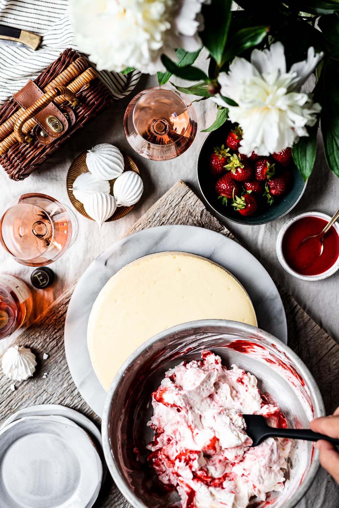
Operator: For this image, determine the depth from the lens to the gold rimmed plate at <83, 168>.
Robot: 805 mm
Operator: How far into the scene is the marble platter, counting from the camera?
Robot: 775 mm
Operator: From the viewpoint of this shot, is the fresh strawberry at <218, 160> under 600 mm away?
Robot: No
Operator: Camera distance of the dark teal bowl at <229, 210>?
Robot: 783 mm
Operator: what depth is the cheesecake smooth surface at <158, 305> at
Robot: 744 mm
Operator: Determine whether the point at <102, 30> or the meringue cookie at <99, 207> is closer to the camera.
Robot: The point at <102, 30>
